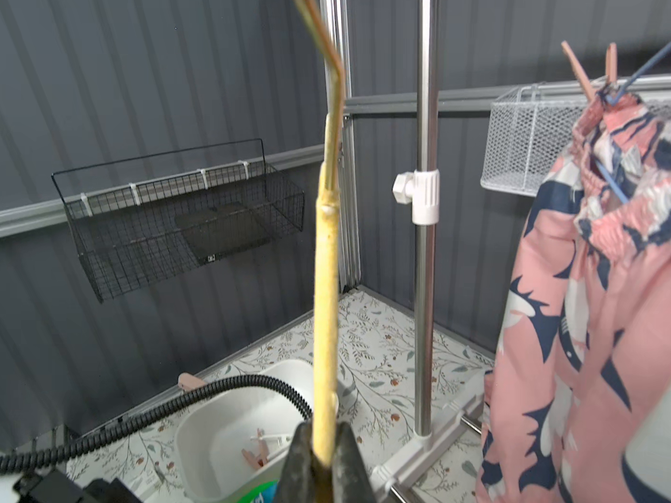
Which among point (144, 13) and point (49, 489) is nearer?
point (49, 489)

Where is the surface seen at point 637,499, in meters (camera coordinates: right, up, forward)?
(0.130, -0.100, 0.139)

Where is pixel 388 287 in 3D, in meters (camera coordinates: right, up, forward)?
(0.145, -0.093, 0.883)

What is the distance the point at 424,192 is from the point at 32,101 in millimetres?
577

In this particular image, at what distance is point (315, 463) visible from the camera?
0.07 meters

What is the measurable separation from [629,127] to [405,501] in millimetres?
441

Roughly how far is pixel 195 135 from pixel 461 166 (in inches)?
20.29

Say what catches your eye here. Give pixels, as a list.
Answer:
- yellow hanger [325,300]

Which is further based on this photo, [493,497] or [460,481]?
[460,481]

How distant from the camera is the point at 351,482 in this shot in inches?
2.75

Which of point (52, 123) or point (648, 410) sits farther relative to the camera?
point (52, 123)

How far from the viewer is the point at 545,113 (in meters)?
0.39

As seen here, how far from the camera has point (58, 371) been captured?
56.7cm

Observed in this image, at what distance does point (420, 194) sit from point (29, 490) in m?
0.35

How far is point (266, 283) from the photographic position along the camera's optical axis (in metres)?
0.80

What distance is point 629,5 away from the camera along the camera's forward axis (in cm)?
40.1

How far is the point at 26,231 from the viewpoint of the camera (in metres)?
0.50

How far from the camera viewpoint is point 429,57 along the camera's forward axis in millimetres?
296
